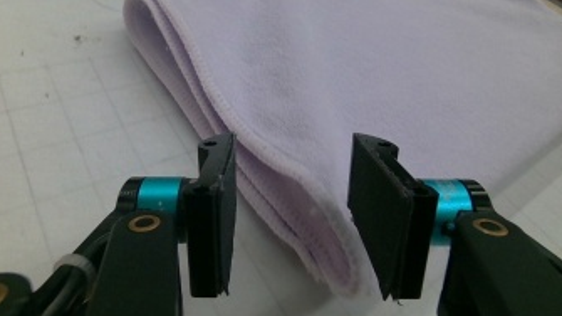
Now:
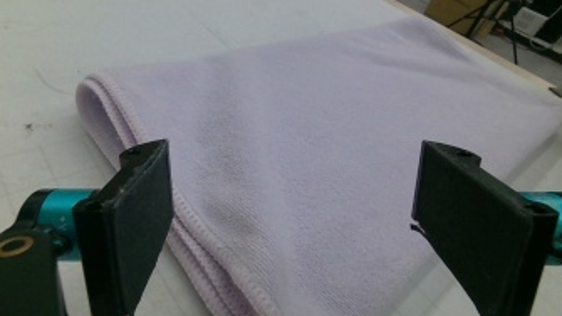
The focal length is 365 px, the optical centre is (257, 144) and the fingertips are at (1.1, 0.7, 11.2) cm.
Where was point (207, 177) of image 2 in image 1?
[253, 91]
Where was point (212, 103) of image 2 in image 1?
[259, 26]
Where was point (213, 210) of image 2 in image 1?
[261, 118]
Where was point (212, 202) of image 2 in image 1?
[259, 112]
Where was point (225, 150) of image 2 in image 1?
[273, 69]
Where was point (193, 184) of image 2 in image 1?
[240, 97]
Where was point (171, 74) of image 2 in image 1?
out of view
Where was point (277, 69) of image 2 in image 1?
[326, 0]
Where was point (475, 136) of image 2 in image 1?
[535, 84]
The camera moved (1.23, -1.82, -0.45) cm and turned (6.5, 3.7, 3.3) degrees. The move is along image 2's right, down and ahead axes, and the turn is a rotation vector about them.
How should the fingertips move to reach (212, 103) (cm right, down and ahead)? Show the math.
Same point in image 1: (259, 26)
Lens distortion: small
With the camera's turn undone = (259, 26) rotated by (-6.5, -3.7, -3.3) degrees = (230, 71)
Parallax in y = 71 - 103 = -32 px
Pixels from centre = 71 - 144 = -73 px
Depth = (focal length * move down - pixels from centre * move ahead) / parallax = (365 * (-1.82) - (-73) * (-0.45)) / (-32) = (-664.3 - 32.85) / (-32) = -697.15 / (-32) = 21.8 cm
Right of the camera = (x - centre x) * depth / focal length = (212 - 257) * 21.8 / 365 = -2.7 cm
Down from the camera = (y - centre y) * depth / focal length = (103 - 144) * 21.8 / 365 = -2.4 cm
Offset = (right, down, depth) - fingertips = (-2.7, -2.4, 21.8) - (1.1, 0.7, 11.2) = (-3.8, -3.1, 10.6) cm
Between the fingers? no
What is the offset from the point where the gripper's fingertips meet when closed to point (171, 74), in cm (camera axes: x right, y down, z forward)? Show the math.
Same point in image 1: out of view, so can't triangulate
Depth: about 23.1 cm
Right of the camera = (x - centre x) * depth / focal length = (171 - 257) * 23.1 / 365 = -5.4 cm
Down from the camera = (y - centre y) * depth / focal length = (74 - 144) * 23.1 / 365 = -4.4 cm
Offset = (right, down, depth) - fingertips = (-5.4, -4.4, 23.1) - (1.1, 0.7, 11.2) = (-6.5, -5.1, 11.9) cm
Between the fingers? no
